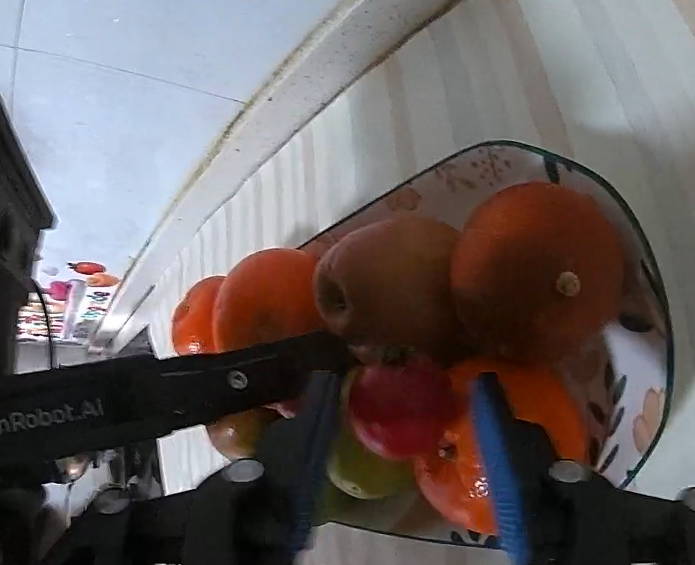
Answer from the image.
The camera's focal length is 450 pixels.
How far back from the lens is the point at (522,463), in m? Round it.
~0.08 m
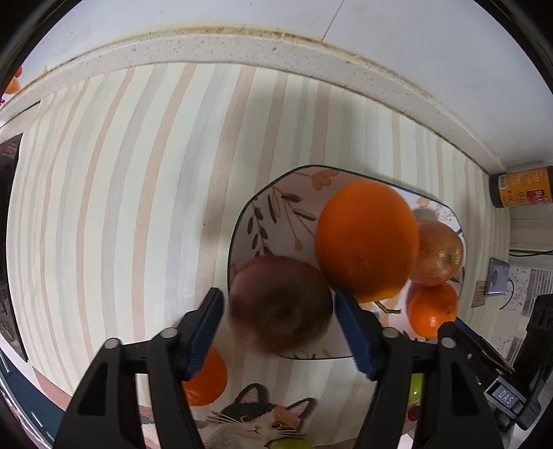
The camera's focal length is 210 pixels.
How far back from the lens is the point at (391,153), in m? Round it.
~0.20 m
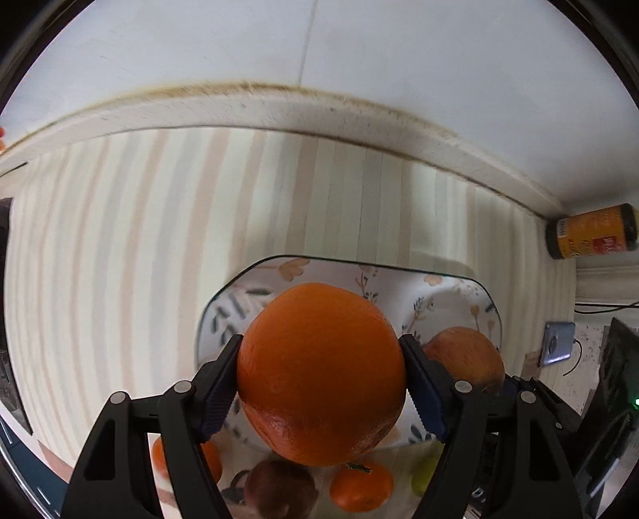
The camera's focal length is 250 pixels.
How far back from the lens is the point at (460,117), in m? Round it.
~0.15 m
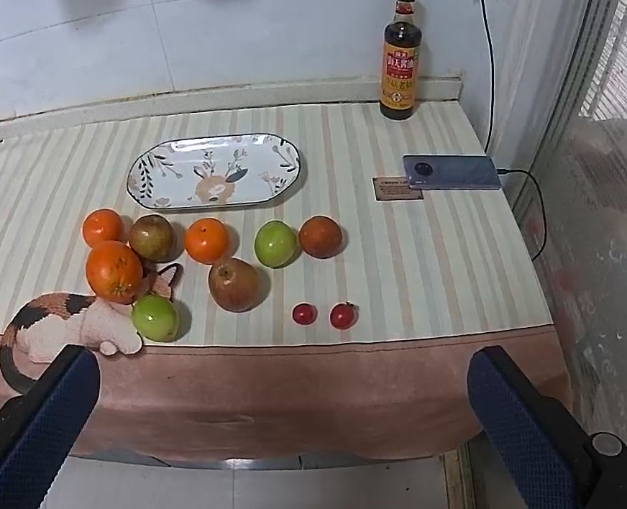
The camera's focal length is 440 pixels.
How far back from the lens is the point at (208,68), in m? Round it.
~0.73 m
